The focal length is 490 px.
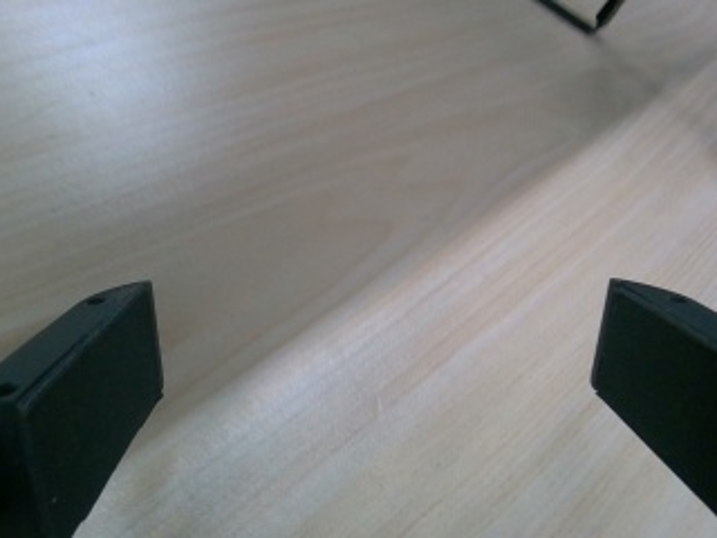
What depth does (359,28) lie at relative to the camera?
0.717 ft

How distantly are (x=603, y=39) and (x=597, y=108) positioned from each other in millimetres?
75

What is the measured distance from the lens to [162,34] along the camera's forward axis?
17.9 centimetres

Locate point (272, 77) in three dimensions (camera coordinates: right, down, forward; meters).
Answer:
(-0.033, -0.073, 0.182)

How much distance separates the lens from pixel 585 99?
0.770 ft

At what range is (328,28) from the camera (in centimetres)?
21.1

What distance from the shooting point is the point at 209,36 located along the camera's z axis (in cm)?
18.6

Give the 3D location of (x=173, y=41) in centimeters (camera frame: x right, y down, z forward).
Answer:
(-7.0, -8.6, 17.9)

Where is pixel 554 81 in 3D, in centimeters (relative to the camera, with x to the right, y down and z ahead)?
(9.3, -8.9, 23.6)

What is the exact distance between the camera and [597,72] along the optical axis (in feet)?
0.831

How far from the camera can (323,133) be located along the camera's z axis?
6.82 inches

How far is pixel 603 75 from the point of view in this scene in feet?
0.829

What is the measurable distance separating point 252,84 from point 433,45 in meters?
0.096

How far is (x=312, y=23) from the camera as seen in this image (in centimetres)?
21.0
